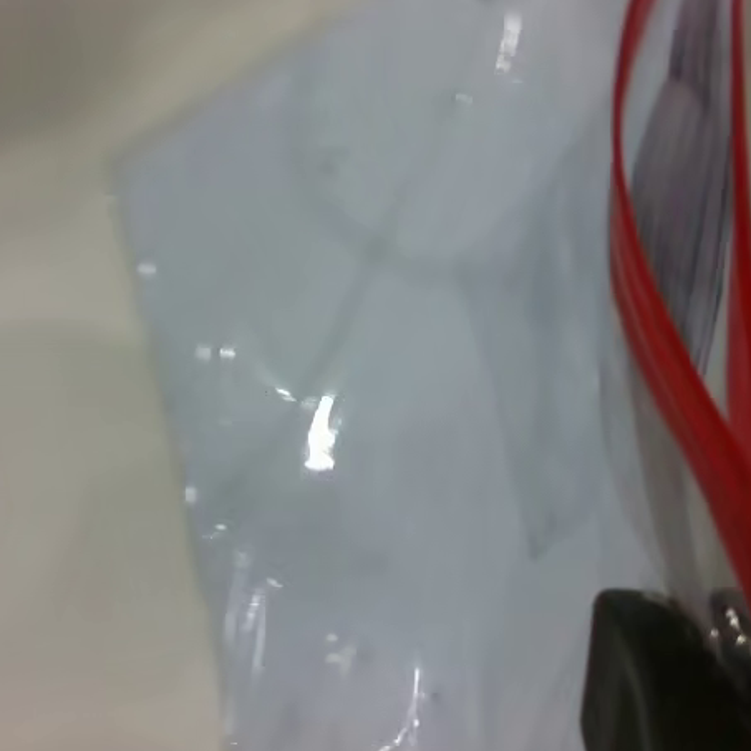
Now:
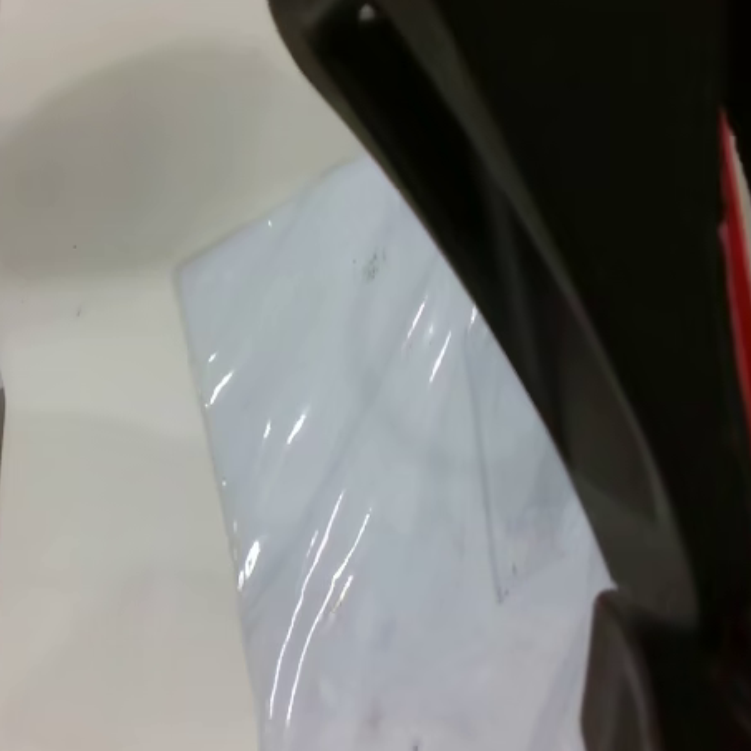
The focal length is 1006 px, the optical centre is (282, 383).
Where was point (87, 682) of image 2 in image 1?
[75, 609]
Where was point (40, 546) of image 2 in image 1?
[13, 473]
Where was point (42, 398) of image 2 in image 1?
out of view
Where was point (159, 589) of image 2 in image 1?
[141, 506]
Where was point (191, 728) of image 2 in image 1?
[187, 647]
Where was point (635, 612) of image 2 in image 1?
on the gripper
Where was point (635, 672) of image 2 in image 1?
on the gripper
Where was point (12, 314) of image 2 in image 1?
out of view
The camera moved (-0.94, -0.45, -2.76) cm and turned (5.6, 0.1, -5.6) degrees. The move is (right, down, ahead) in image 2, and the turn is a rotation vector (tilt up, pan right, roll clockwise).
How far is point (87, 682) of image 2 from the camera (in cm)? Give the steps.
In image 1: (75, 609)
Lens distortion: small
With the camera's turn undone = (75, 609) rotated by (-5.6, -0.1, 5.6) degrees = (41, 693)
Disparity in x = 41 - 87 = -46 px
Pixels from centre = 41 - 282 = -241 px
Depth = (focal length * move right - pixels from centre * move ahead) / disparity = (1006 * (-0.94) - (-241) * (-2.76)) / (-46) = (-945.64 - 665.16) / (-46) = -1610.8 / (-46) = 35.0 cm
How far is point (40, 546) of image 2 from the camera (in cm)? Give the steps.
In image 1: (13, 473)
Lens distortion: small
With the camera's turn undone = (13, 473) rotated by (-5.6, -0.1, 5.6) degrees = (-5, 546)
Disparity in x = -5 - 40 = -45 px
Pixels from centre = -5 - 282 = -287 px
Depth = (focal length * move right - pixels from centre * move ahead) / disparity = (1006 * (-0.94) - (-287) * (-2.76)) / (-45) = (-945.64 - 792.12) / (-45) = -1737.76 / (-45) = 38.6 cm
